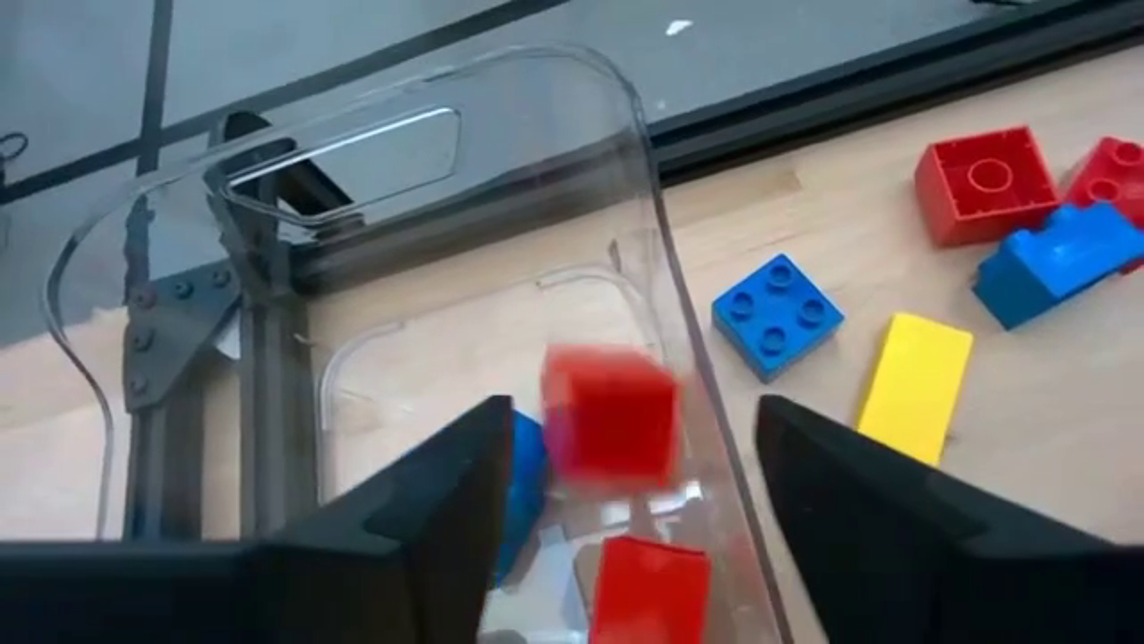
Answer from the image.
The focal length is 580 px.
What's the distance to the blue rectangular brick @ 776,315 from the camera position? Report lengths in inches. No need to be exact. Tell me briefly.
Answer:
The blue rectangular brick @ 776,315 sits about 8 inches away.
